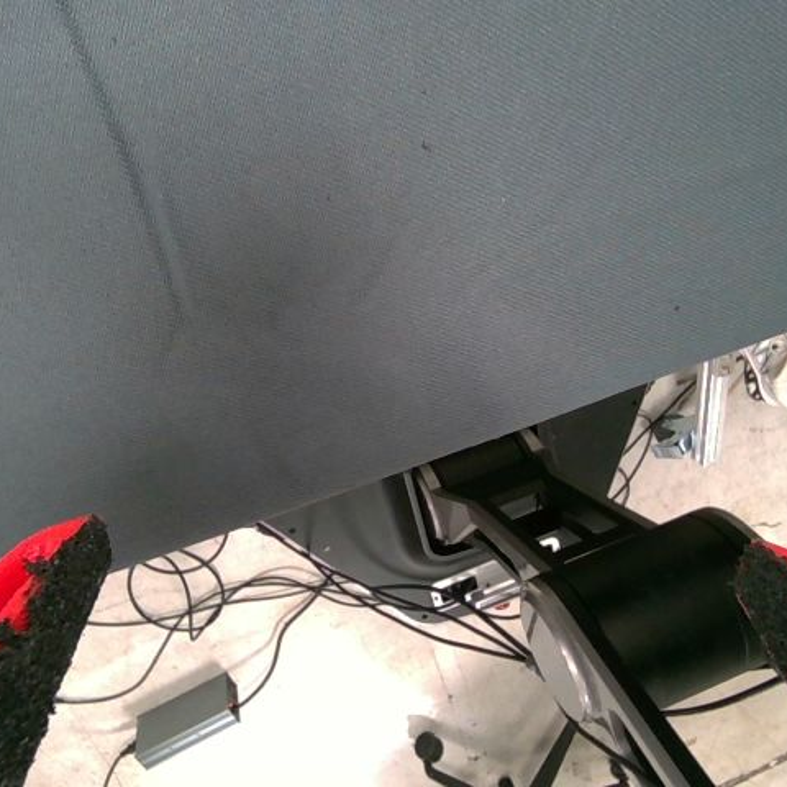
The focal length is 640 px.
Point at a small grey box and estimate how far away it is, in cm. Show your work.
Pixel: (200, 712)
Edge pixels: (137, 744), (236, 694)
Size in pixels = sqrt((236 - 137)**2 + (744 - 694)**2) = 111 px
True size ~ 20.5 cm
Depth = focal length * true size / size in pixels = 640 * 20.5 / 111 = 118.2 cm
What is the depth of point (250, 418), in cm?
17.3
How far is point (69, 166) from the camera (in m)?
0.139
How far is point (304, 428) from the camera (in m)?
0.178
